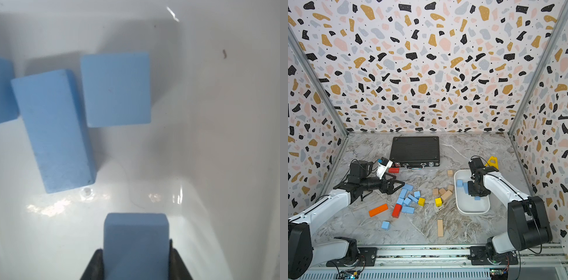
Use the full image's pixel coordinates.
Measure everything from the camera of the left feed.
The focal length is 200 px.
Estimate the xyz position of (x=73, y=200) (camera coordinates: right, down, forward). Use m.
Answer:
(-0.044, 0.037, 0.128)

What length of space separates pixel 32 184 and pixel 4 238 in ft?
0.14

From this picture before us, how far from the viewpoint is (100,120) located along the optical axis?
0.09m

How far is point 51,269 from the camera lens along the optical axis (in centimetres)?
13.8

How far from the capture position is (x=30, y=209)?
127 mm

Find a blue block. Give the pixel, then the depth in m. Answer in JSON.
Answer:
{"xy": [135, 237], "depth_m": 0.081}

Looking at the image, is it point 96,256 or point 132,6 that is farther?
point 132,6

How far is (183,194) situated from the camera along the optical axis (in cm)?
13.2

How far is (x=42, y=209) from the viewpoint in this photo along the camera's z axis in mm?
128

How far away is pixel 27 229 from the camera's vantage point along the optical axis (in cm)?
13.0

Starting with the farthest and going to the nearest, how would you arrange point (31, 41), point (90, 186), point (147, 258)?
point (90, 186)
point (31, 41)
point (147, 258)

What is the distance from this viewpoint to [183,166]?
0.427ft

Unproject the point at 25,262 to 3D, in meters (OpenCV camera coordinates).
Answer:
(-0.081, 0.081, 0.135)

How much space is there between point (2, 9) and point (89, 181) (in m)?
0.10

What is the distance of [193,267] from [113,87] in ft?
0.40

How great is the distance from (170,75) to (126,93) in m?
0.04

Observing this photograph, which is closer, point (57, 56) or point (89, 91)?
point (89, 91)

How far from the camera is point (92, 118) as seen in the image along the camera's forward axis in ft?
0.29
